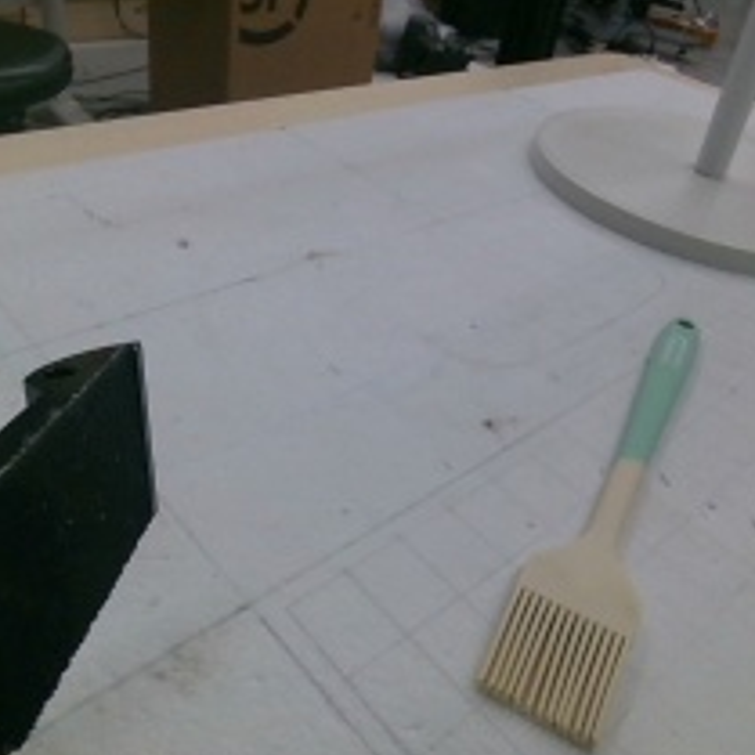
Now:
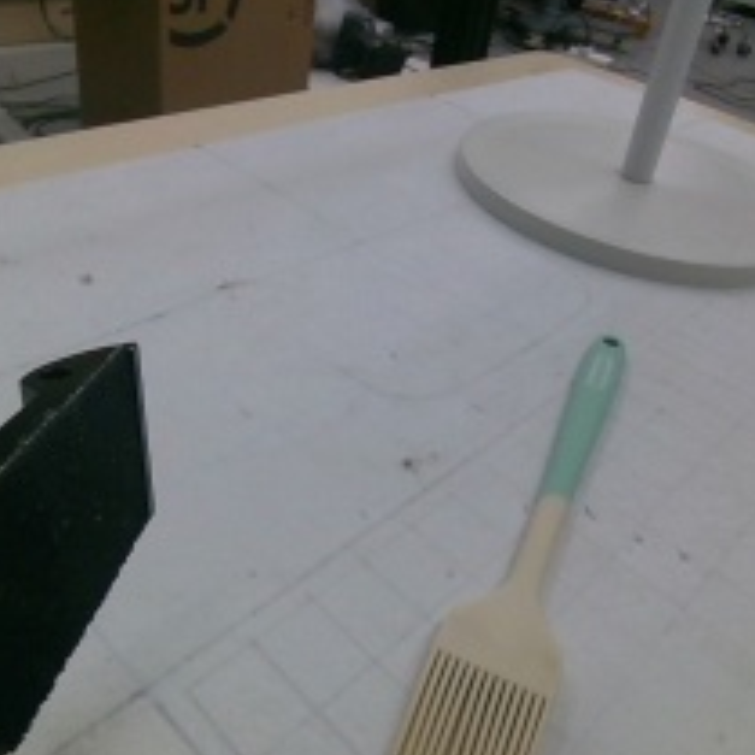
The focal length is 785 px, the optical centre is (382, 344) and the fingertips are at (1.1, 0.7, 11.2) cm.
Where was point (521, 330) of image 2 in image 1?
[598, 309]
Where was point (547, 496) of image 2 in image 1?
[623, 462]
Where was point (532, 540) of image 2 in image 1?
[609, 500]
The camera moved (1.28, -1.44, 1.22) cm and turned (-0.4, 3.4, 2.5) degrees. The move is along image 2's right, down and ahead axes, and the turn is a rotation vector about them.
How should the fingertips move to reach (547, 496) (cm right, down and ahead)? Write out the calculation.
Match in image 1: (623, 462)
Lens distortion: small
Corrected for the turn = (623, 462) rotated by (0.4, -3.4, -2.5) degrees = (577, 445)
Disparity in y = 445 - 496 = -51 px
Pixels from centre = 445 - 344 = 101 px
Depth = (focal length * move down - pixels from centre * move ahead) / disparity = (785 * (-1.44) - 101 * 1.22) / (-51) = (-1130.4 - 123.22) / (-51) = -1253.62 / (-51) = 24.6 cm
Right of the camera = (x - centre x) * depth / focal length = (547 - 382) * 24.6 / 785 = 5.2 cm
Down from the camera = (y - centre y) * depth / focal length = (496 - 344) * 24.6 / 785 = 4.8 cm
From the fingertips = (right, down, depth) - fingertips = (5.2, 4.8, 24.6) - (1.1, 0.7, 11.2) = (4.1, 4.1, 13.4) cm
Between the fingers? no
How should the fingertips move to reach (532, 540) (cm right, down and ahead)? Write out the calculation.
Match in image 1: (609, 500)
Lens distortion: small
Corrected for the turn = (609, 500) rotated by (0.4, -3.4, -2.5) degrees = (565, 483)
Disparity in y = 483 - 540 = -57 px
Pixels from centre = 483 - 344 = 139 px
Depth = (focal length * move down - pixels from centre * move ahead) / disparity = (785 * (-1.44) - 139 * 1.22) / (-57) = (-1130.4 - 169.58) / (-57) = -1299.98 / (-57) = 22.8 cm
Right of the camera = (x - centre x) * depth / focal length = (532 - 382) * 22.8 / 785 = 4.4 cm
Down from the camera = (y - centre y) * depth / focal length = (540 - 344) * 22.8 / 785 = 5.7 cm
From the fingertips = (right, down, depth) - fingertips = (4.4, 5.7, 22.8) - (1.1, 0.7, 11.2) = (3.3, 5.0, 11.6) cm
Between the fingers? no
